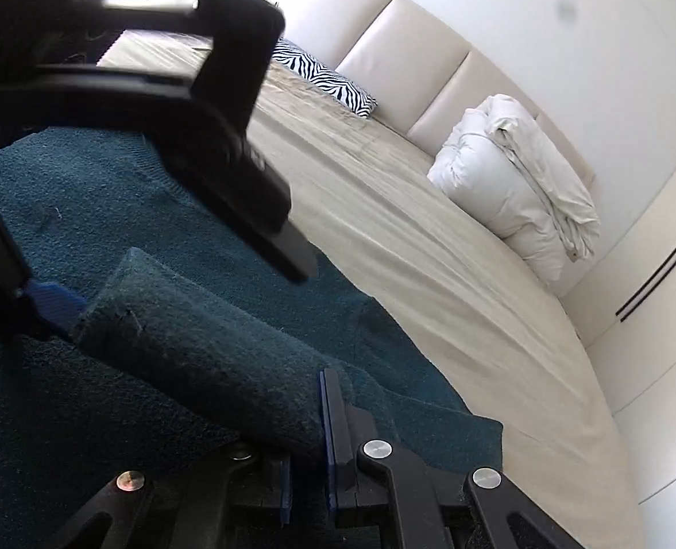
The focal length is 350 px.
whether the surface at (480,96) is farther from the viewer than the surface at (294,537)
Yes
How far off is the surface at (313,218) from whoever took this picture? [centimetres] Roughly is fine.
36 cm
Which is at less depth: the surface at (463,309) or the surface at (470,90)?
The surface at (463,309)
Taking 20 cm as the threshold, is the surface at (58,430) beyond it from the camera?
No
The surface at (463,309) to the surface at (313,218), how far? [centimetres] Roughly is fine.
23 cm
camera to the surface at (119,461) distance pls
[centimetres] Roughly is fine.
10 cm
